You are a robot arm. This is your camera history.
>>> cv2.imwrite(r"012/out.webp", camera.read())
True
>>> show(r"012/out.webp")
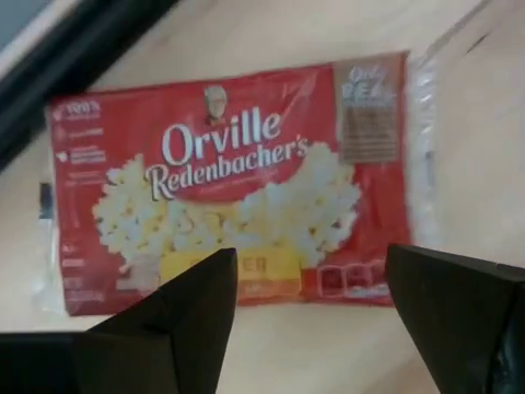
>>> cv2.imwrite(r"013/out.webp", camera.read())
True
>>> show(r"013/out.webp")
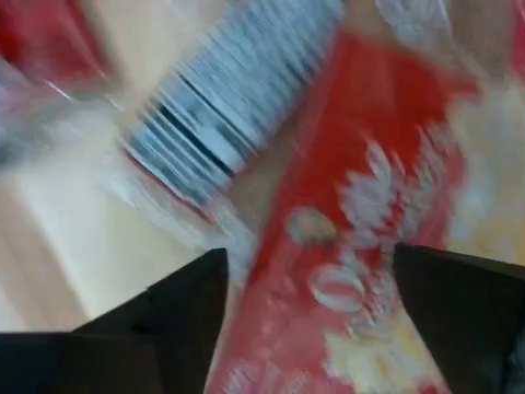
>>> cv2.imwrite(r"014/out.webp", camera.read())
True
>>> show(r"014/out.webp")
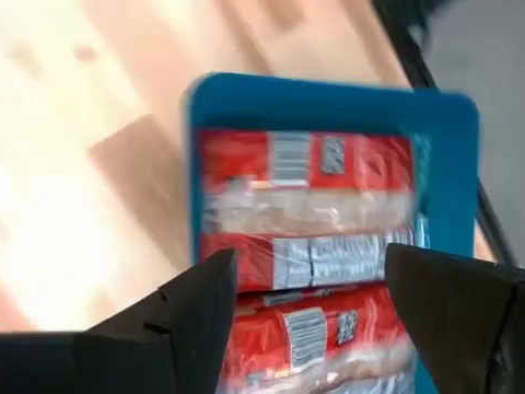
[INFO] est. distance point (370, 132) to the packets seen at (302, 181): 6.5 cm.
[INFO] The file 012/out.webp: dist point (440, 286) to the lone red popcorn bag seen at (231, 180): 11.6 cm.
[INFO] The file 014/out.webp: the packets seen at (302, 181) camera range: 22.9 cm.
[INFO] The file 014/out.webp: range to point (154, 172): 24.5 cm.
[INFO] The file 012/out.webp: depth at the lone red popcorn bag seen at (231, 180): 17.5 cm.
